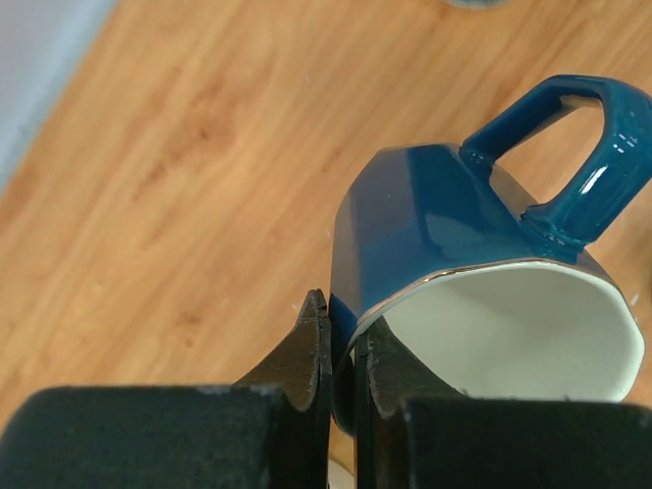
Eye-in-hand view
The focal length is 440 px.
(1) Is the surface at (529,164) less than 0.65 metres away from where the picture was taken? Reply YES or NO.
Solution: YES.
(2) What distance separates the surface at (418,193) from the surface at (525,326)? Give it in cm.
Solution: 5.6
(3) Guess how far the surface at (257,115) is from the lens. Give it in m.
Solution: 0.366
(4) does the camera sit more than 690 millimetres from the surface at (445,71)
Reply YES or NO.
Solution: NO.
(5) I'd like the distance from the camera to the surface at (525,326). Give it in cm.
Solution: 13.8
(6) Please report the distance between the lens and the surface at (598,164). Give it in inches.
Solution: 3.6
